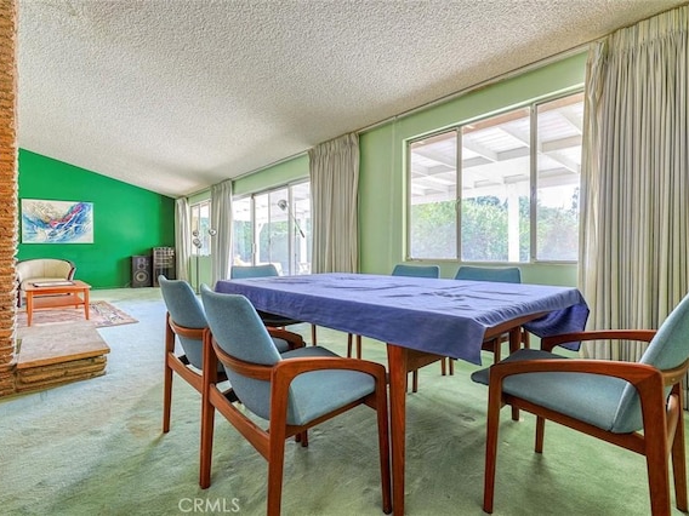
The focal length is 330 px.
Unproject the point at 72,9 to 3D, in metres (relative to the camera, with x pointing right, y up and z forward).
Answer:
(-2.20, 2.01, 2.60)

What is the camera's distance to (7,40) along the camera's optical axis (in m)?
2.03

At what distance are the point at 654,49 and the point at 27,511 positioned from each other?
3963 millimetres

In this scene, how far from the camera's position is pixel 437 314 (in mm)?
1058

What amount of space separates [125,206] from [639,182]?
9747mm

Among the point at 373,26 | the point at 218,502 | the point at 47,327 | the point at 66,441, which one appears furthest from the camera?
the point at 47,327

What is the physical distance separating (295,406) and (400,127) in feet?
11.5

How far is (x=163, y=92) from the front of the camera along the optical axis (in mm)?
3680

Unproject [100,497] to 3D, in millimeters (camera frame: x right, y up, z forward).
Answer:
(-916, -895, 1211)

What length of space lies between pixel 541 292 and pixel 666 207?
4.30 ft

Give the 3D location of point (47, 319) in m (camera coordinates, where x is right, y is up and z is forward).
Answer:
(-3.91, -0.80, 4.24)

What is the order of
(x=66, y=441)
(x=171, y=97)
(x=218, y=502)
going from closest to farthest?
(x=218, y=502), (x=66, y=441), (x=171, y=97)

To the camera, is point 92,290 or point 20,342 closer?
point 20,342

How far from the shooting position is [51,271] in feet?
18.5

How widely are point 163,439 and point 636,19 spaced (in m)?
3.77

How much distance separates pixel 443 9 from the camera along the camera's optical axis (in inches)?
85.7

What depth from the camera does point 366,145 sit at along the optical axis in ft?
13.8

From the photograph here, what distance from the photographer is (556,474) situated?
1403 millimetres

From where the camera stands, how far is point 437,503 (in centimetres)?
122

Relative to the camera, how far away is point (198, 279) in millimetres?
8198

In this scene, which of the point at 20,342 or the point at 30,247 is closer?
the point at 20,342

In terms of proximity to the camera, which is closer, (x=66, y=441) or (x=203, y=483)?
(x=203, y=483)

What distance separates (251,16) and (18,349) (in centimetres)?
298
